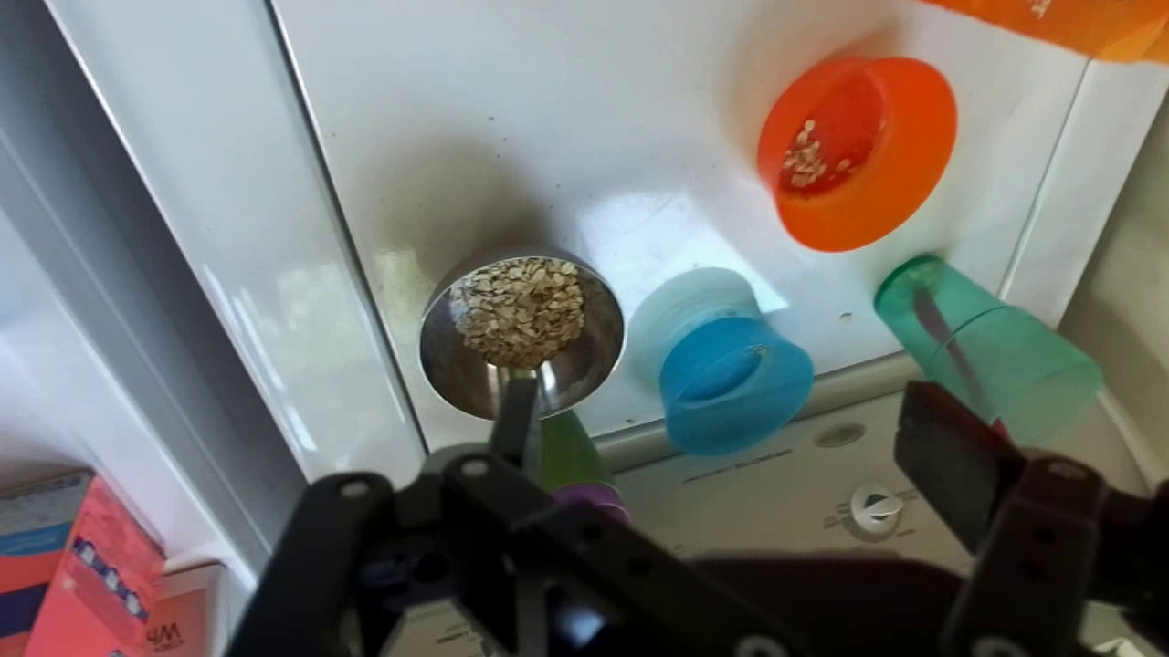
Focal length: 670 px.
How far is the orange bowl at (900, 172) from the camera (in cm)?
41.7
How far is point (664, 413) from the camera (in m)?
0.51
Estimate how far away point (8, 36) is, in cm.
30.7
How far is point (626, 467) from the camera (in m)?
0.57
